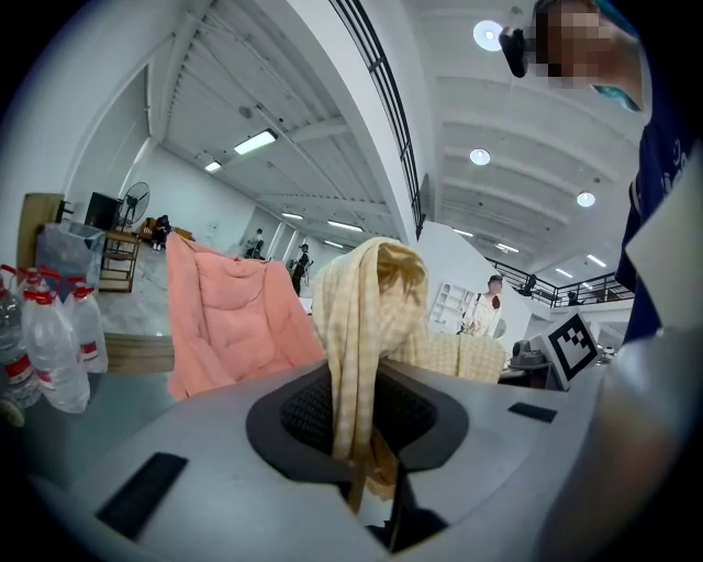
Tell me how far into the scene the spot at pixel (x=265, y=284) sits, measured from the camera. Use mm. 821 mm
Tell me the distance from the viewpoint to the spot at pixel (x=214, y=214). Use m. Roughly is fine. 4.24 m
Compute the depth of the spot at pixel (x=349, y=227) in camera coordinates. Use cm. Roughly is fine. 473 cm
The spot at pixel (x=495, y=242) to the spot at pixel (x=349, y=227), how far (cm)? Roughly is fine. 698 cm
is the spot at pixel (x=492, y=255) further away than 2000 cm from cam nope
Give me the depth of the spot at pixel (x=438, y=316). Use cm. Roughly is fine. 423 cm
